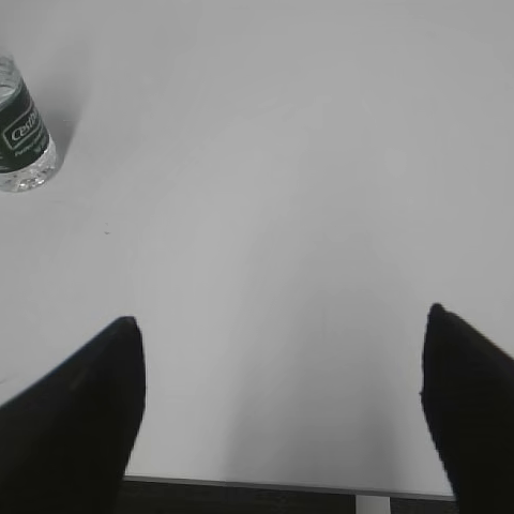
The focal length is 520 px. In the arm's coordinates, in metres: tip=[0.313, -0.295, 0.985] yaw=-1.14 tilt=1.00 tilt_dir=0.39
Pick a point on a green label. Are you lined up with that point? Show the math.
Green label: at (3, 141)
Going straight down, the gripper lands at: (260, 484)
Offset right in the picture ≈ -0.178 m
Offset up in the picture ≈ 0.211 m
Picture right, in the arm's axes = (cos(yaw), sin(yaw)) = (cos(-1.14), sin(-1.14)) = (0.418, -0.909)
Picture up, in the arm's axes = (-sin(yaw), cos(yaw)) = (0.909, 0.418)
Move = offset right × picture right + offset up × picture up = -0.178 × (0.418, -0.909) + 0.211 × (0.909, 0.418) = (0.117, 0.250) m
Goal = tip + move = (0.313, -0.295) + (0.117, 0.250) = (0.430, -0.045) m
Length of the move = √(0.117² + 0.250²) = 0.276 m
Lined up (within 0.02 m)? 0.276 ≥ 0.02, so no
